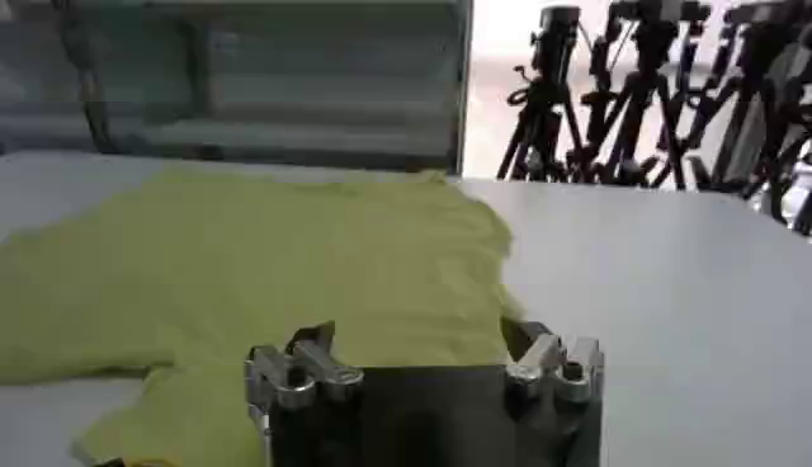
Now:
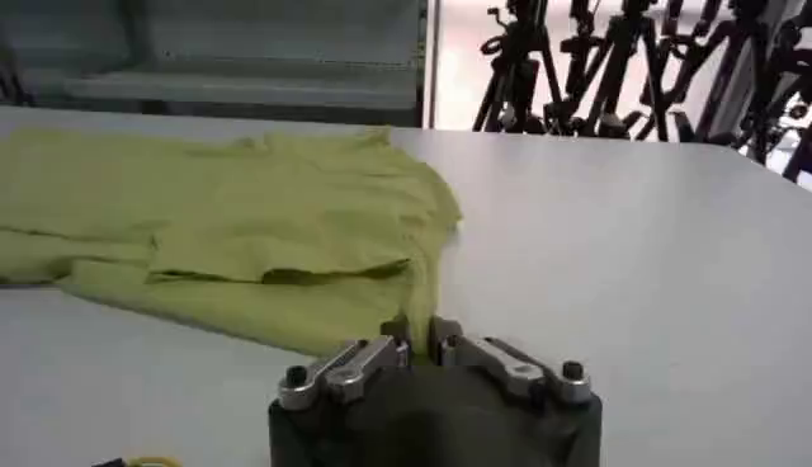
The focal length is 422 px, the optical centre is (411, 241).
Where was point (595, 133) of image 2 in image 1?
[615, 177]
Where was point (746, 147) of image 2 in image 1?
[760, 192]
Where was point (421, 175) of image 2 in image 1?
[477, 213]
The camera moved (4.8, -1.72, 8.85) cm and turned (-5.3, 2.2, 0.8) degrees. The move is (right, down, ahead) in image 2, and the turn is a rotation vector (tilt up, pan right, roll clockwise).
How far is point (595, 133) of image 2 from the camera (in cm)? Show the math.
In image 1: (615, 177)
Lens distortion: small
Corrected for the turn = (615, 177) rotated by (5.3, -2.2, -0.8) degrees = (598, 135)
Shift in x = 598 - 595 = 3 px, too small to triangulate
Depth: about 112.2 cm
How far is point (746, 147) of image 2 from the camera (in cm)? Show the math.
In image 1: (760, 192)
Lens distortion: small
Corrected for the turn = (760, 192) rotated by (5.3, -2.2, -0.8) degrees = (738, 149)
Shift in x = 738 - 746 = -8 px, too small to triangulate
Depth: about 104.9 cm
